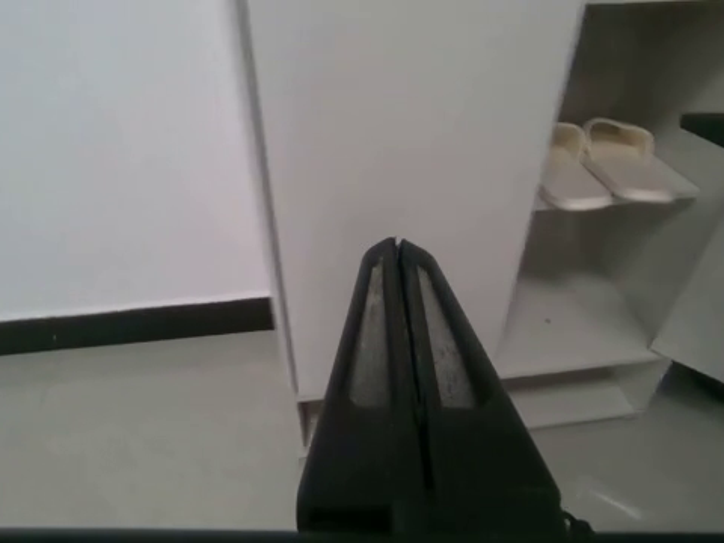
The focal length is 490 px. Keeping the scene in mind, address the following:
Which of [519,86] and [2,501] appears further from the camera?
[2,501]

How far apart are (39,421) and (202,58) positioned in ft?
1.483

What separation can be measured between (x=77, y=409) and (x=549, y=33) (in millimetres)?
614

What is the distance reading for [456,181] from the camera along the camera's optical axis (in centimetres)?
33.6

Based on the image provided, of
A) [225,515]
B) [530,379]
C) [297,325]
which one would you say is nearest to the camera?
[297,325]

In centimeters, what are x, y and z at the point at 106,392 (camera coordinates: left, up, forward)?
(31.3, -14.8, 59.2)

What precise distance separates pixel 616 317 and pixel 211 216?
0.465 metres

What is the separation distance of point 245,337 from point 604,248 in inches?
18.41

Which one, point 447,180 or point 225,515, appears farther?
point 225,515

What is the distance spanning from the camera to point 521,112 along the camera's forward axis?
31.2 cm

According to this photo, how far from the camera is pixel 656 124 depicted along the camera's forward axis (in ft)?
1.614

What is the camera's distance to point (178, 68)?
46.7 centimetres

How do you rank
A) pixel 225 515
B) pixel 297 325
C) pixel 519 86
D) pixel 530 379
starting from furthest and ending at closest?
pixel 530 379, pixel 225 515, pixel 297 325, pixel 519 86

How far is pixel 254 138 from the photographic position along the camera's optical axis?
0.294 m

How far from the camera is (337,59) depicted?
0.273 m

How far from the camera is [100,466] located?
0.526 meters

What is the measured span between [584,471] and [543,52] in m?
0.447

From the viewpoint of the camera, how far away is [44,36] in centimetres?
43.7

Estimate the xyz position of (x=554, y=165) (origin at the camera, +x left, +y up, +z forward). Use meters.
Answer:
(-0.182, 0.101, 0.468)

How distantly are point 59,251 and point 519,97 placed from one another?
0.520 meters

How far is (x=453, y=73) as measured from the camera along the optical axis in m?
0.290

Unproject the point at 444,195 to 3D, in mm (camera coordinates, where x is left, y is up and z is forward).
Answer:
(-56, 53, 341)

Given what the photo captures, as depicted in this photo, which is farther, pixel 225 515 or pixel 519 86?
pixel 225 515
